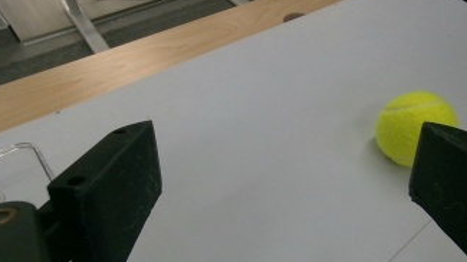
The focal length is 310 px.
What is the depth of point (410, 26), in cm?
44.6
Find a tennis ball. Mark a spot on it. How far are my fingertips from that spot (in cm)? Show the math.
Where the fingertips would meet: at (279, 152), depth ≈ 10.8 cm
Tennis ball: at (417, 107), depth ≈ 26.0 cm
Forward = object depth - fingertip depth = 26.0 - 10.8 = 15.2 cm
Right of the fingertips ≈ 12.2 cm
Down from the fingertips ≈ -4.4 cm
Straight-line distance = sqrt(forward^2 + right^2 + down^2) = sqrt(15.2^2 + 12.2^2 + (-4.4)^2) = 20.0 cm
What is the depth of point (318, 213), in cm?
26.1
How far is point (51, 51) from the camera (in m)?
1.393
